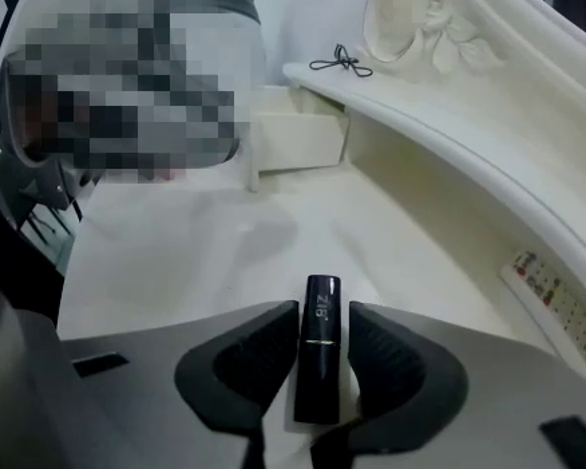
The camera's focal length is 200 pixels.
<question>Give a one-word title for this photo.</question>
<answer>Lipstick</answer>
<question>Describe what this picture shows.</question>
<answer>A gripper with two dark fingers is positioned around a shiny black tube, like a lipstick, on a white table with a raised, curved shelf and carved decoration.</answer>
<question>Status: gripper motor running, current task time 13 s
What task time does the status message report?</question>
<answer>The status message reports a task time of 13 s.</answer>
<question>Work out whether the black lipstick at <316, 346> or the spot at pixel <272, 263> is the more distant one. Tell me briefly.</question>
<answer>The spot at pixel <272, 263>, I'd say.</answer>
<question>Does the spot at pixel <285, 19> fall at a range of less than 25 cm from the camera?</question>
<answer>no</answer>
<question>The spot at pixel <332, 263> vs the spot at pixel <408, 190>: is the first one nearer the camera?</question>
<answer>yes</answer>
